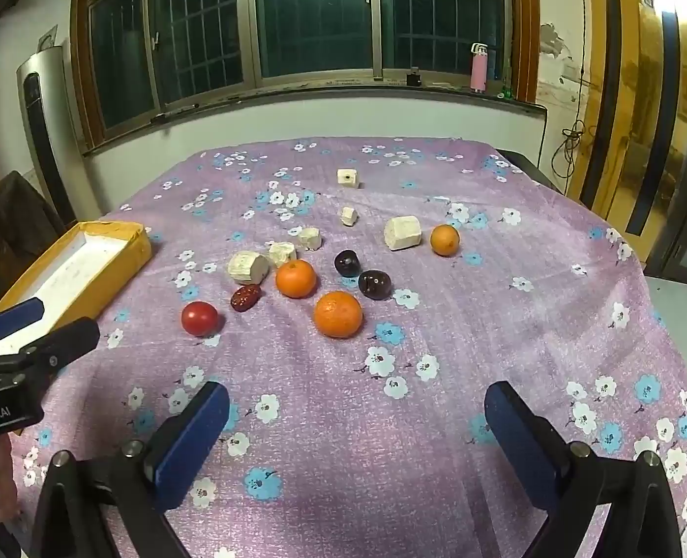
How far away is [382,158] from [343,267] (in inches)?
13.46

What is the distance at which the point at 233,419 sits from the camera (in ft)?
0.55

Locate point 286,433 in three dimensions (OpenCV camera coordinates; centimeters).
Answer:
(-3.5, 9.1, 16.1)

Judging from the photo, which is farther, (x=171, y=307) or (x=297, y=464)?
(x=171, y=307)

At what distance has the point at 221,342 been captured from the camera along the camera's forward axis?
22.0cm

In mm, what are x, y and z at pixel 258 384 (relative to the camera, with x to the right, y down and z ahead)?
(-58, 70, 189)

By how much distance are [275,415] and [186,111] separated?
61.81 inches

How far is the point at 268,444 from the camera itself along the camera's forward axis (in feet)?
0.51

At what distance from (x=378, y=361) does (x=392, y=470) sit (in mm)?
77

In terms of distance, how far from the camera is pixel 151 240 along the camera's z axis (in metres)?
0.36

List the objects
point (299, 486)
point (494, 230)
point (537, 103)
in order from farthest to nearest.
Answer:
1. point (537, 103)
2. point (494, 230)
3. point (299, 486)

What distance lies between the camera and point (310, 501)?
12.7 centimetres

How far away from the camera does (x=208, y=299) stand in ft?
0.86

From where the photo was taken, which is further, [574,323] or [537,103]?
[537,103]

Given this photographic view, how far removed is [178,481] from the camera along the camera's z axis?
6.0 centimetres

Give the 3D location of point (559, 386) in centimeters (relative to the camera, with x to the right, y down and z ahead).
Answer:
(15.2, 7.3, 16.3)

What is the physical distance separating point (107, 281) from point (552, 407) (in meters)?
0.42

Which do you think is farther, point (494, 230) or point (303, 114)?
point (303, 114)

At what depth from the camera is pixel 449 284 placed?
0.26 metres

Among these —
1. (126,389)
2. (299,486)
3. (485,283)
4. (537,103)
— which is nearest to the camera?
(299,486)

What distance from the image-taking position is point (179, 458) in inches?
2.51

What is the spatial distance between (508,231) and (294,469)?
308mm

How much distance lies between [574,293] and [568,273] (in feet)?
0.10
